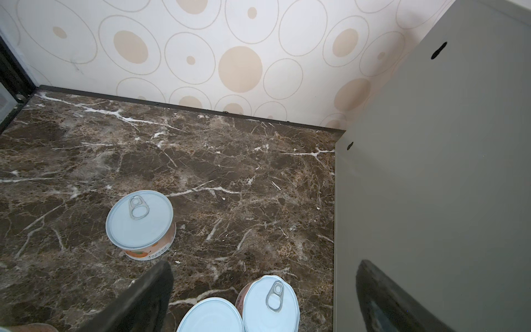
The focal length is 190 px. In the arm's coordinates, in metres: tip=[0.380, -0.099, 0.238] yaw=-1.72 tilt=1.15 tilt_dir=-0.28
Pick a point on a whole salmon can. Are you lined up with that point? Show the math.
Whole salmon can: pixel (141, 228)
Spot straight below the gripper: (220, 302)
Error right in the image ≈ -0.109 m
Error up in the image ≈ 0.072 m
Image right, in the arm's axes = (cos(yaw), sin(yaw)) = (cos(-1.72), sin(-1.72)) = (-0.149, -0.989)
Image up, in the arm's axes = (-sin(yaw), cos(yaw)) = (0.989, -0.149)
Move = error right * image right + error up * image up = -0.109 * (-0.149, -0.989) + 0.072 * (0.989, -0.149) = (0.087, 0.097) m
New position = tip + move = (0.380, -0.099) + (0.087, 0.097) = (0.467, -0.002) m
Distance to move = sqrt(0.087^2 + 0.097^2) = 0.130 m
Lined up (within 0.02 m)? 0.130 >= 0.02, so no
